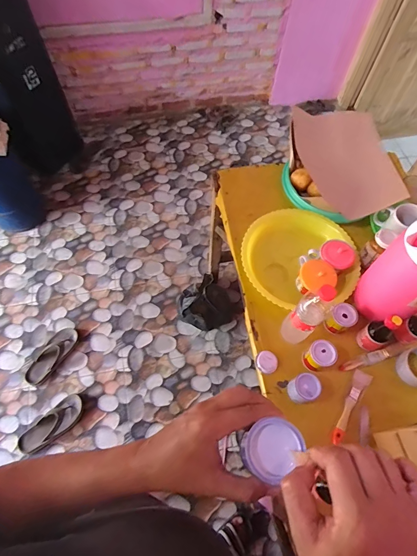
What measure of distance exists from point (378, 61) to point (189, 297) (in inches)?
74.68

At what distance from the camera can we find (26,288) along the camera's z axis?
162.8 centimetres

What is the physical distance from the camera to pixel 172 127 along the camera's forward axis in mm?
2106

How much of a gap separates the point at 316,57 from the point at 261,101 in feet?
1.32

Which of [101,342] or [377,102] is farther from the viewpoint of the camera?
[377,102]

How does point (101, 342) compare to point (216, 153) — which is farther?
point (216, 153)

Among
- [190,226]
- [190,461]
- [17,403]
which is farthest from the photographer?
[190,226]

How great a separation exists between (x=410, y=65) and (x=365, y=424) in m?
2.33

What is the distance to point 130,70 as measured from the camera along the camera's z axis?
1885 millimetres

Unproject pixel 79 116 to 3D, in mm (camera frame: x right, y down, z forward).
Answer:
(-785, -986, 2009)

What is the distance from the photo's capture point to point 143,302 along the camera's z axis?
62.98 inches

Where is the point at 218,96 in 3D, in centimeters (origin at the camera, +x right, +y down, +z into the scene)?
(6.4, -117.7, 214.4)

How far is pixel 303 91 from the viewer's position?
87.88 inches

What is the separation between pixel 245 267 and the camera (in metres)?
0.83

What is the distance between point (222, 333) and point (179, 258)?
17.91 inches

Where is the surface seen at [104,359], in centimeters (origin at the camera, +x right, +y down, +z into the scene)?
(-46.7, 36.2, 147.3)

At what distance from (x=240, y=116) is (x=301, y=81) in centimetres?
47.2

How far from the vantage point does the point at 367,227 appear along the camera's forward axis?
958 mm

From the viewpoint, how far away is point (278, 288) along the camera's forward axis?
0.82 m

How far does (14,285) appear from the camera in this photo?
1.62 m

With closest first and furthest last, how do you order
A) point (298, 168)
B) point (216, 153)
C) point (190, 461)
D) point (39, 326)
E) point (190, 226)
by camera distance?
1. point (190, 461)
2. point (298, 168)
3. point (39, 326)
4. point (190, 226)
5. point (216, 153)

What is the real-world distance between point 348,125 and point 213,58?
129.5 cm

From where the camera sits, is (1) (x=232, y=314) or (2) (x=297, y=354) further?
(1) (x=232, y=314)
